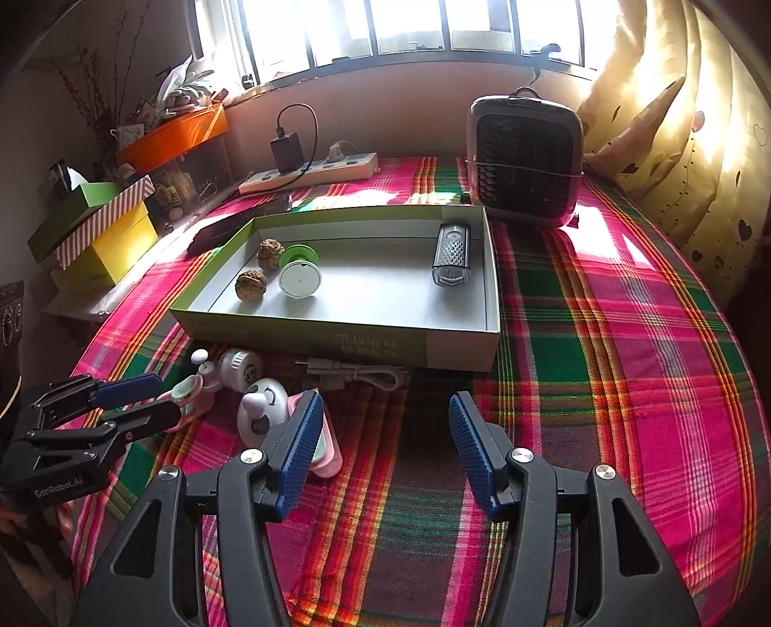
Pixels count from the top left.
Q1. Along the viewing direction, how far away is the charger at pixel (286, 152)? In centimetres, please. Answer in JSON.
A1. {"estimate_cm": 43.0}

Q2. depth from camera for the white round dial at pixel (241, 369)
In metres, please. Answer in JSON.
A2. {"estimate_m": 0.162}

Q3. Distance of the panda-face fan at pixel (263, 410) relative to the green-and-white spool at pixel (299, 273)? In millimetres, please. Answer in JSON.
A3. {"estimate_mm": 111}

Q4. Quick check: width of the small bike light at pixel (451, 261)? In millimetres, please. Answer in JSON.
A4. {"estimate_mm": 25}

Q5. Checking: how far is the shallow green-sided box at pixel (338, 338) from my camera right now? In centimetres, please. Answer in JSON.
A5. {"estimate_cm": 16.6}

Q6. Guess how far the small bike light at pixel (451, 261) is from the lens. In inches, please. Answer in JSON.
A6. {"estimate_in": 8.0}

